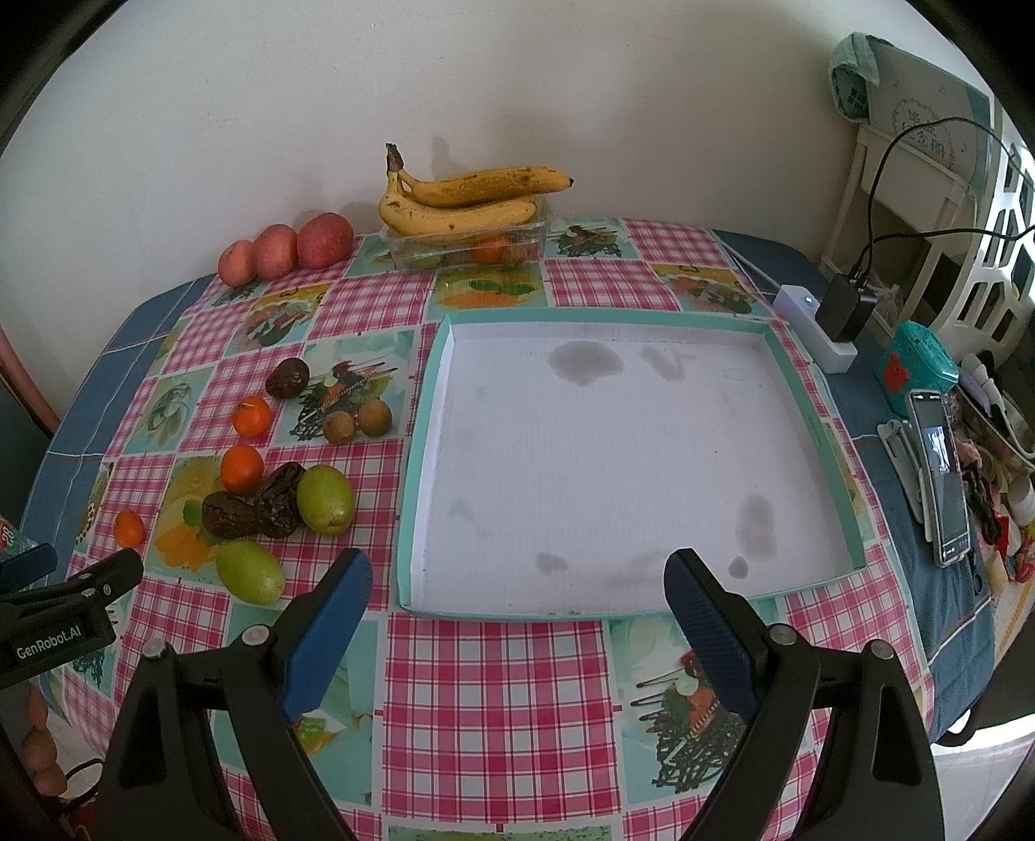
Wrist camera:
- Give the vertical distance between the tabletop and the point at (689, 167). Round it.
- roughly 4 inches
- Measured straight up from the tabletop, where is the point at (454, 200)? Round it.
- roughly 3 inches
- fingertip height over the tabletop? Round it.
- roughly 4 inches
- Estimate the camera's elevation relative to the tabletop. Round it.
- roughly 9 inches
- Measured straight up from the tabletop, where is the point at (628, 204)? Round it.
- roughly 1 inch
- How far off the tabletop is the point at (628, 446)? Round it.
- roughly 0 inches
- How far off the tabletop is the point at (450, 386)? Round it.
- roughly 0 inches
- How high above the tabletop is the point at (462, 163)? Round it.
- roughly 3 inches
